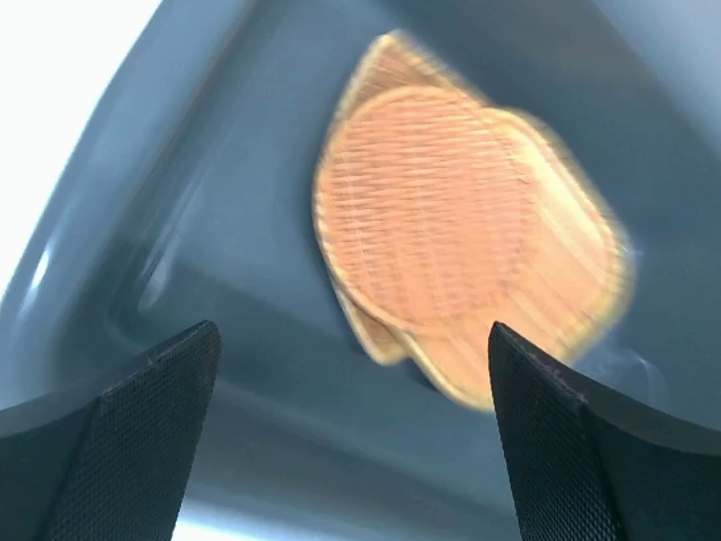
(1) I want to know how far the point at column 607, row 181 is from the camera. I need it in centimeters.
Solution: 48.6 centimeters
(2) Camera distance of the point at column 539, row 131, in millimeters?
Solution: 415 millimeters
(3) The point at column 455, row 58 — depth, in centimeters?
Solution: 41.3 centimeters
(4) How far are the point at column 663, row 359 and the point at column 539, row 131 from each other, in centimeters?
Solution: 25.7 centimeters
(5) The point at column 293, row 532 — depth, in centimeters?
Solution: 22.8 centimeters
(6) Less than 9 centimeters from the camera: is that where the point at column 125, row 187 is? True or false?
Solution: false
